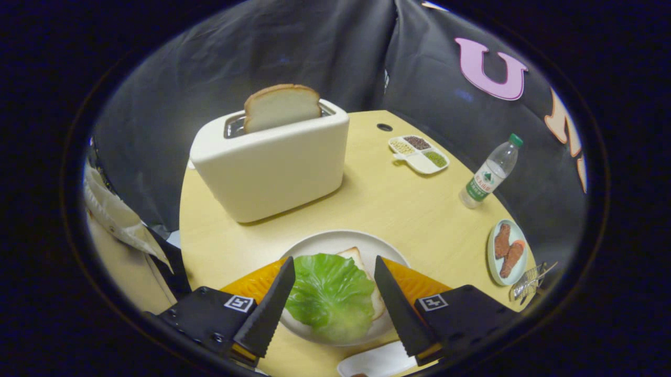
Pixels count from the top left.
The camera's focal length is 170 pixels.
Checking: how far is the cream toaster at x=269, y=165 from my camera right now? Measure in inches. roughly 7.7 in
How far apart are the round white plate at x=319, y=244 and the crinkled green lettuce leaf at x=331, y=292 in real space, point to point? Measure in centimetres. roughly 8.9 cm
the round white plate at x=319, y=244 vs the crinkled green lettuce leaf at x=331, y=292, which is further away the round white plate
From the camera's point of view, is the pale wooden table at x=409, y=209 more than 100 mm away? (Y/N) Y
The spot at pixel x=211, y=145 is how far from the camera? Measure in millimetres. roughly 151 mm
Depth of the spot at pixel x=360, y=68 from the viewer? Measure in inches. roughly 21.6 in
